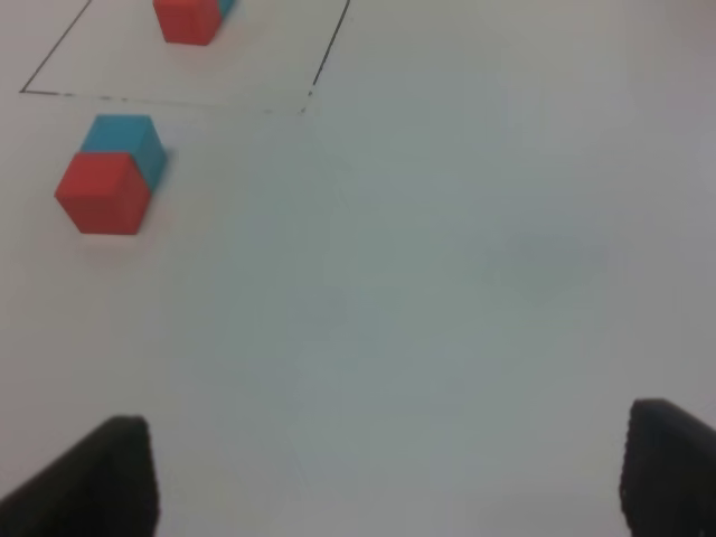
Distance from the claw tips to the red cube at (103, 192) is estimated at 37.6 centimeters.
